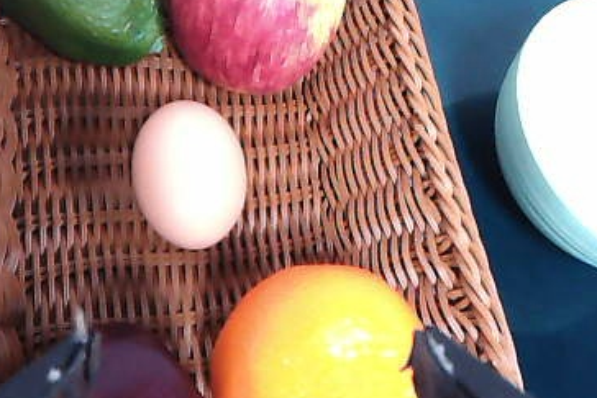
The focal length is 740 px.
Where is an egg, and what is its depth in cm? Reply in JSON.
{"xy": [187, 158], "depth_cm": 27.5}
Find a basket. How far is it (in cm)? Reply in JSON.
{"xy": [20, 221], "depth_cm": 28.8}
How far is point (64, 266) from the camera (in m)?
0.29
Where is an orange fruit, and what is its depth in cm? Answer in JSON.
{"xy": [312, 374], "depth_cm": 23.7}
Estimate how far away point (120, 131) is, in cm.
31.6
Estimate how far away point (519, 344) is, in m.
0.34
